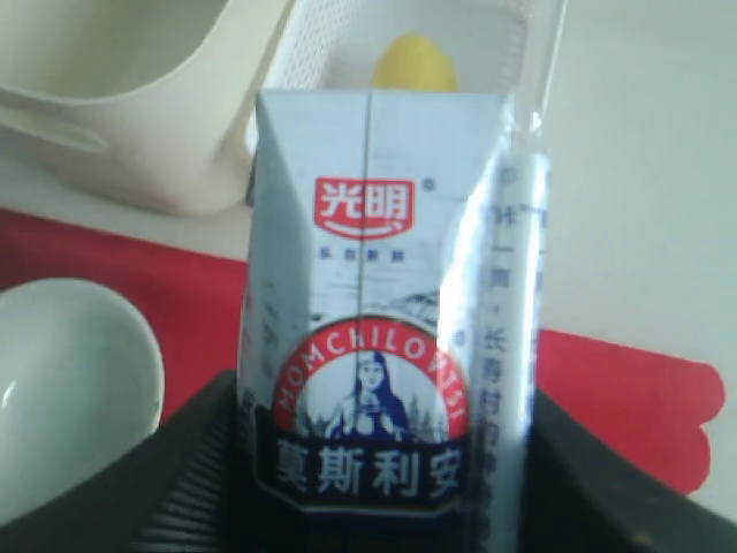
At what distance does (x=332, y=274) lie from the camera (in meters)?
0.085

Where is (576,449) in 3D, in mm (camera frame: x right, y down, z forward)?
(30, 28, 82)

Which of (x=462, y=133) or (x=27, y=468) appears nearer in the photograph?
(x=462, y=133)

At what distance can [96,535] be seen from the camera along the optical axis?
0.203 feet

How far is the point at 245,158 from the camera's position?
1.106 feet

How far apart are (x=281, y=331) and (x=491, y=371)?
0.033 m

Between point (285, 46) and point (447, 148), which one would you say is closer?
point (447, 148)

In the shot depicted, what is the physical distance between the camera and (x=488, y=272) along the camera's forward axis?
89 mm

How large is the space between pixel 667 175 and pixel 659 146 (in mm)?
21

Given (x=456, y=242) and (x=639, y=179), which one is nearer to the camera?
(x=456, y=242)

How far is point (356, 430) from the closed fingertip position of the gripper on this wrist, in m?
0.039

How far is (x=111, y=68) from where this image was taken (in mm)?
411

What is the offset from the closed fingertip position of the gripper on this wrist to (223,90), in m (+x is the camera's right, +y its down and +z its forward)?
(-0.070, -0.113, 0.155)

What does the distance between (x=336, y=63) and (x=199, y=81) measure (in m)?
0.169

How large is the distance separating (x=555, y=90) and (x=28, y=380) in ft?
1.242

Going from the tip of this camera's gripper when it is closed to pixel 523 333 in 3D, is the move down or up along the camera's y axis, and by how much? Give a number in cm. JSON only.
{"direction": "up", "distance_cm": 2.1}

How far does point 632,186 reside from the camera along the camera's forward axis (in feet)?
1.204

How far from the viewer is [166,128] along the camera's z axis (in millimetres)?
265

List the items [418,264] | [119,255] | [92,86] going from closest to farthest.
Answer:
[418,264]
[119,255]
[92,86]

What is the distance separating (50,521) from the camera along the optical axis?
6.4 centimetres

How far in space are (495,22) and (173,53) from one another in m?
0.234

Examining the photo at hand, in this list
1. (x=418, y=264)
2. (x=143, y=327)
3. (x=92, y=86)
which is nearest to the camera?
(x=418, y=264)

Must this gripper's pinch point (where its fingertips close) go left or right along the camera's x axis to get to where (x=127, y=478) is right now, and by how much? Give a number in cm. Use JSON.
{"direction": "left", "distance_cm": 3.2}

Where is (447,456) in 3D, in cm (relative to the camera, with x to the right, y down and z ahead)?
(1.2, 2.9, 8.2)

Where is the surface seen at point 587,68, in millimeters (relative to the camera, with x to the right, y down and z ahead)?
(154, -129, 398)

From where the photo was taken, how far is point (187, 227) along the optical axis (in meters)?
0.370

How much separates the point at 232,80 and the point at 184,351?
0.160 meters
